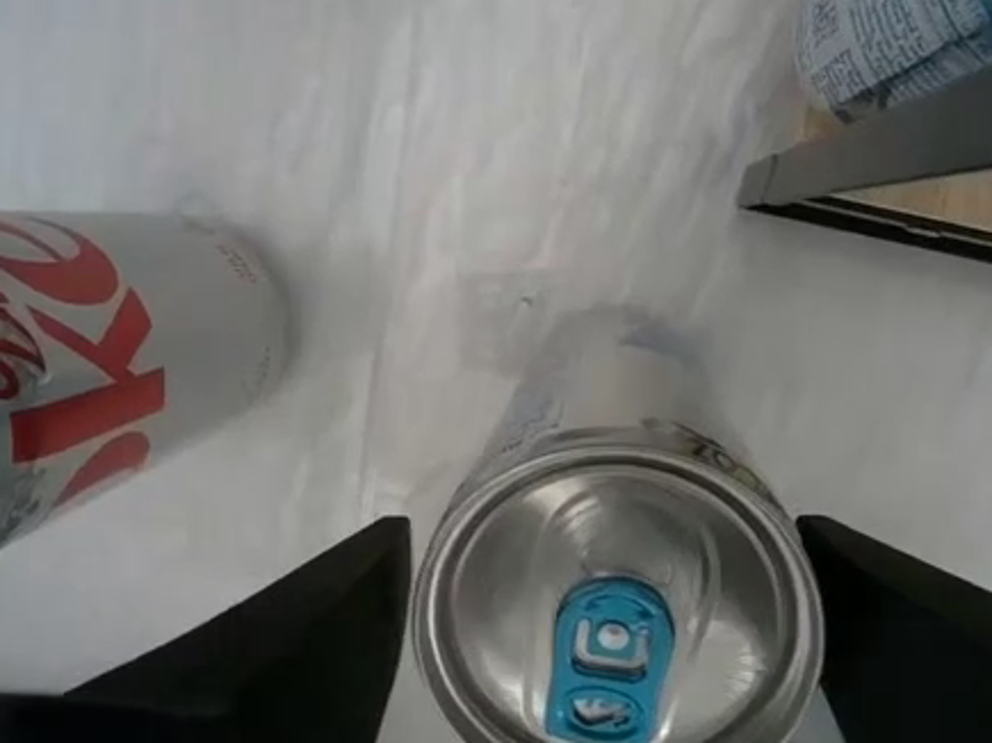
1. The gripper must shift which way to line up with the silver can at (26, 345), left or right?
Easy: left.
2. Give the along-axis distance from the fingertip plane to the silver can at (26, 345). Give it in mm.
Around 23 mm forward.
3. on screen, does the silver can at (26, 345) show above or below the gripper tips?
In the picture, the silver can at (26, 345) is above the gripper tips.
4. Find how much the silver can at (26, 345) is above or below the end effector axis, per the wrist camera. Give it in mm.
Offset is 25 mm up.
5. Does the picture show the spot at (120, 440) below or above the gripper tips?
The spot at (120, 440) appears above the gripper tips in the picture.
